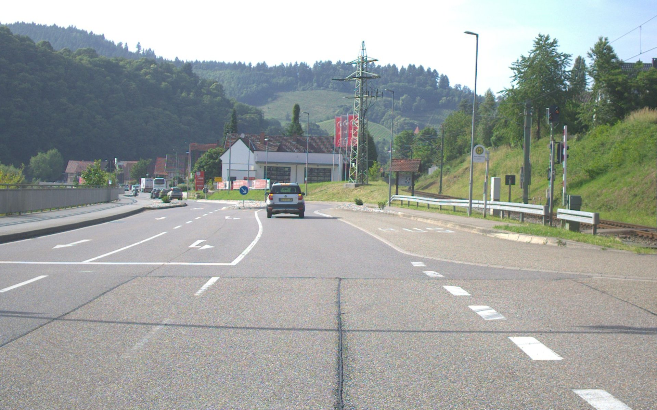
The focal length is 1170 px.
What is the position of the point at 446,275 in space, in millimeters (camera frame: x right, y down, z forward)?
(2009, 1238, 19579)

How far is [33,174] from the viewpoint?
47.3 metres

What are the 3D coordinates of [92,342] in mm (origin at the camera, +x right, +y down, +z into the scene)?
(-2217, 1340, 11105)

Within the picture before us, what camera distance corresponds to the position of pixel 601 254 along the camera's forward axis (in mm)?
25446

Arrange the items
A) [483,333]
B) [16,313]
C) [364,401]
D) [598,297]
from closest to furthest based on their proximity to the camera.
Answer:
[364,401]
[483,333]
[16,313]
[598,297]

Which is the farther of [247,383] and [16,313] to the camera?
[16,313]

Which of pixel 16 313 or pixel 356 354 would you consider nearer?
pixel 356 354

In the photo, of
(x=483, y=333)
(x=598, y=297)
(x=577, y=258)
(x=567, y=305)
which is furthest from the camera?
(x=577, y=258)

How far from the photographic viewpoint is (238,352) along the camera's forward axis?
10683 mm

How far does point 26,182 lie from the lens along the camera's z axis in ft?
153

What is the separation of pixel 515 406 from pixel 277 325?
16.0ft

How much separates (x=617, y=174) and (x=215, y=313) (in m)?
68.4

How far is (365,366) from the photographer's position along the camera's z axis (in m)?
9.98

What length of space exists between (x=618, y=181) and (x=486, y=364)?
65.4m

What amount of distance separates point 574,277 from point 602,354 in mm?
8756

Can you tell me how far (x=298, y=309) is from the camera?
47.1ft

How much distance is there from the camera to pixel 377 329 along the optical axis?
12561mm

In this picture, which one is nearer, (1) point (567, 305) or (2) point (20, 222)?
(1) point (567, 305)

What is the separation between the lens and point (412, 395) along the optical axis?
8.62m

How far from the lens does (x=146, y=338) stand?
11.3 metres

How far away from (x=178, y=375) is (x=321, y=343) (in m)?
2.23

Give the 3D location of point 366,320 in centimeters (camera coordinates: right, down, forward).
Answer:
(46, 135, 1333)

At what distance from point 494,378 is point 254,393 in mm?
2061
